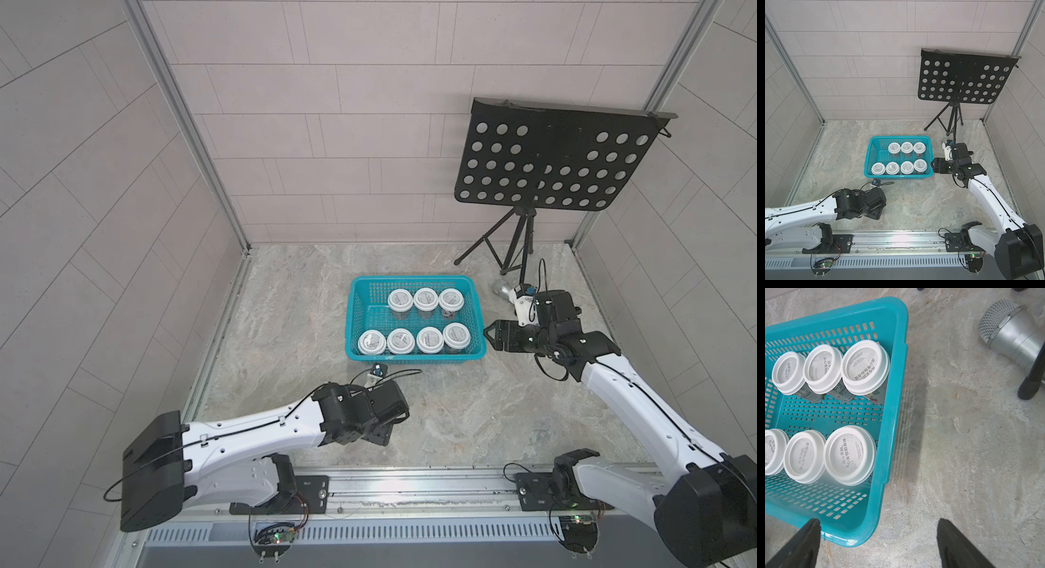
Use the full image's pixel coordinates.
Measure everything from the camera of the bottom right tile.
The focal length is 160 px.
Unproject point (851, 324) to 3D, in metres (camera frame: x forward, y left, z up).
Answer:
(0.219, 0.078, 0.136)

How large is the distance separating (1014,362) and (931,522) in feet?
0.790

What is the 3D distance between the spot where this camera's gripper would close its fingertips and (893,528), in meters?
0.167

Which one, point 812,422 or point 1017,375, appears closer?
point 1017,375

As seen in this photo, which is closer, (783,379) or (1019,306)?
(1019,306)

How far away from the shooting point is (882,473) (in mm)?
150

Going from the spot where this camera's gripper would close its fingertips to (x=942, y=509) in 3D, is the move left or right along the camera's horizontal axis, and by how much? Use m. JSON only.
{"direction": "right", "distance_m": 0.066}

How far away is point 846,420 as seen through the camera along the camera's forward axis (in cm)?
29.1

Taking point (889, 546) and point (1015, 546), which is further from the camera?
point (889, 546)

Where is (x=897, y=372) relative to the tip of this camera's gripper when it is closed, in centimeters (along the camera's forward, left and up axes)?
(8.1, -0.6, 11.0)

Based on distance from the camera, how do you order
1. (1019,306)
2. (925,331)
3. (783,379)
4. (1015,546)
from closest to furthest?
(1015,546)
(1019,306)
(783,379)
(925,331)

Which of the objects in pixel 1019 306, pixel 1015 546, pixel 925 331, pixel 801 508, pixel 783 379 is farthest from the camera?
pixel 925 331

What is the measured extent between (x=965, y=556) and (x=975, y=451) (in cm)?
18.4

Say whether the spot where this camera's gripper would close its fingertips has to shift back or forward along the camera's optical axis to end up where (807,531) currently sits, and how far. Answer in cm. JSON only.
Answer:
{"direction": "back", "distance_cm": 2.2}

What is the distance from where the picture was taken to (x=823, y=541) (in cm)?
24.8

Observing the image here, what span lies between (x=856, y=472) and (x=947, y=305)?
0.308 meters

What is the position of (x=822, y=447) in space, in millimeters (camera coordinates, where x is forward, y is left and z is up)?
(203, 117, -26)

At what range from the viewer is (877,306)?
19.8cm

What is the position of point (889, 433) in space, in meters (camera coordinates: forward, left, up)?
(0.159, 0.017, -0.006)

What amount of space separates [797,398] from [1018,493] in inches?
17.07

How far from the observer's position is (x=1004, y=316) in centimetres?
22.6

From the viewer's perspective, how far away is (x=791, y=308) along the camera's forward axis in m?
0.415

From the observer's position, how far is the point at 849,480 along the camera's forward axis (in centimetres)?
18.0

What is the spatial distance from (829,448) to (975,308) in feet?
1.024

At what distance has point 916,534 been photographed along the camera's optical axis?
0.226 m

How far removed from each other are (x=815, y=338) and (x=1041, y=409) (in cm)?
34.0

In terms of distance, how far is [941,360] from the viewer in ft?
0.921
